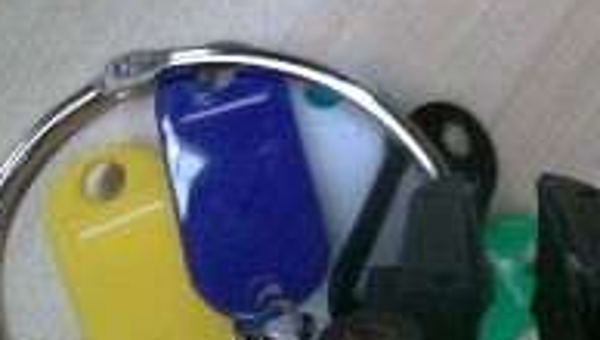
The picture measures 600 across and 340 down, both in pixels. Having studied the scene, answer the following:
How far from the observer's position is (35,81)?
12.7 cm

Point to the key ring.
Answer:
(187, 236)

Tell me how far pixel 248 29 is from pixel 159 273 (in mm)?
45

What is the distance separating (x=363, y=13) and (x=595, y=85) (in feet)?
0.150

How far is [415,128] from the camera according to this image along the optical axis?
0.372 ft

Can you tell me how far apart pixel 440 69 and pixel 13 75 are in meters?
0.074

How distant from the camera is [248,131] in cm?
11.2

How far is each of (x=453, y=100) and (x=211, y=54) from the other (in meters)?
0.043

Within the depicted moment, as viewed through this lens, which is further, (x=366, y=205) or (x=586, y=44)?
(x=586, y=44)

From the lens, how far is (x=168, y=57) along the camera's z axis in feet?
0.399

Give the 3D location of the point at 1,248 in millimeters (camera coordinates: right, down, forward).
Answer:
(-51, 14, 130)

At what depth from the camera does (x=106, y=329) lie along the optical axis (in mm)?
111

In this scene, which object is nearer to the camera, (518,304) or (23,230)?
(518,304)

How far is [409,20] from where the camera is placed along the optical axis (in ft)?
0.399

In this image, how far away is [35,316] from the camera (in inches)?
5.16

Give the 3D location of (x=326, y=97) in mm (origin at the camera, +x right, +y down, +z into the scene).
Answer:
(5, -12, 115)

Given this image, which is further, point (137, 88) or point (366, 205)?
point (137, 88)

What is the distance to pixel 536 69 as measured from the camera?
0.396 ft
